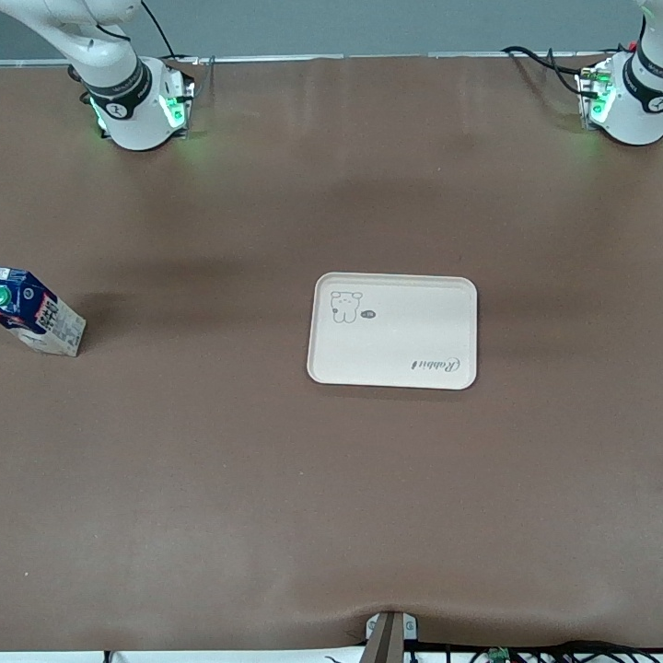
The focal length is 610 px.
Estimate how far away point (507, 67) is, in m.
1.342
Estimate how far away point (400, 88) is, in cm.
132.1
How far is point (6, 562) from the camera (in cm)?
100.2
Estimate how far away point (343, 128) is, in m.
1.285
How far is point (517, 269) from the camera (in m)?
1.166
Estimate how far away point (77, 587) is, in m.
0.988
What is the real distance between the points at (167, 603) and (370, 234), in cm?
74.4
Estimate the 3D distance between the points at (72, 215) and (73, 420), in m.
0.430
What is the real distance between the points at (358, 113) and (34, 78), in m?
0.742
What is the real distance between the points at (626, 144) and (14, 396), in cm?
129.0
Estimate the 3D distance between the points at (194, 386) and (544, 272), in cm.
69.3
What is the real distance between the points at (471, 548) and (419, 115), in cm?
86.6
